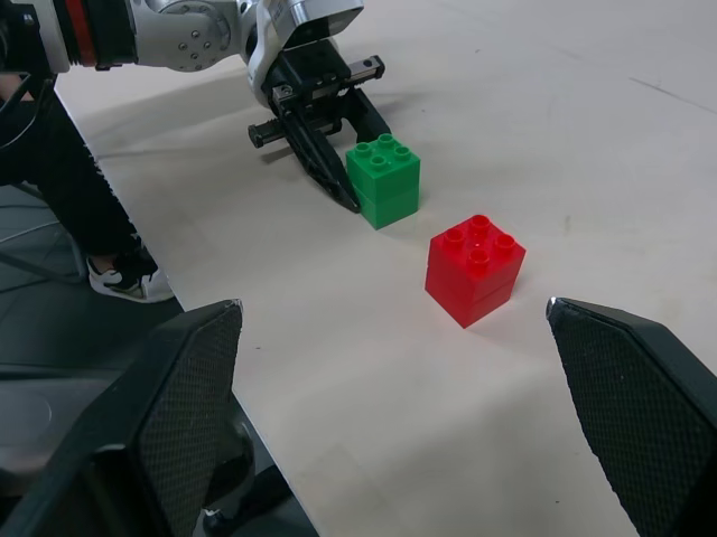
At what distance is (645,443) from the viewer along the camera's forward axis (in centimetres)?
6.9

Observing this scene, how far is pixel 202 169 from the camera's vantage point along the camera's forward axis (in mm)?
303

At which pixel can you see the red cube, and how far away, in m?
(476, 269), 0.188 m

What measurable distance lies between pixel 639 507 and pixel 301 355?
0.493ft

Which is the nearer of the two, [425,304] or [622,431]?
[622,431]

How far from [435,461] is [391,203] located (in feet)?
0.445

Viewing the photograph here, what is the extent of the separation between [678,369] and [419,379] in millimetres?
133

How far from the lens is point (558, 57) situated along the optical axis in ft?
1.265

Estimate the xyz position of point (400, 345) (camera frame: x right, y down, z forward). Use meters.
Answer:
(0.021, 0.035, 0.205)

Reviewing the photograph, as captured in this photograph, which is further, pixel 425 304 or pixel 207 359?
pixel 425 304

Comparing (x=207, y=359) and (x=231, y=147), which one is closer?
(x=207, y=359)

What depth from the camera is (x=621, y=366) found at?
2.95 inches

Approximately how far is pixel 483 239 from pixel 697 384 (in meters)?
0.140

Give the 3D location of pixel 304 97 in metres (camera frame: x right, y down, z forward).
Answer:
(-0.030, -0.103, 0.266)

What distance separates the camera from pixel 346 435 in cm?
17.9

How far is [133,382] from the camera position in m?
0.064

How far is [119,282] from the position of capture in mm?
1182

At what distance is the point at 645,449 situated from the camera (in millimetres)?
69
